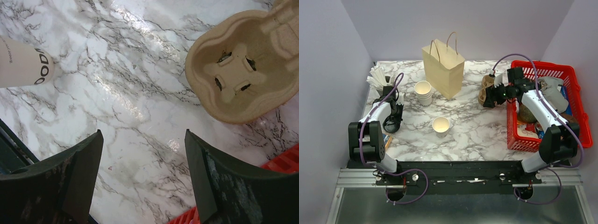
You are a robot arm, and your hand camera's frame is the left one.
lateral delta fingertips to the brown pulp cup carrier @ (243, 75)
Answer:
right by 0.121 m
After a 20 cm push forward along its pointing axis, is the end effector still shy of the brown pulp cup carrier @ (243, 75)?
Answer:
no
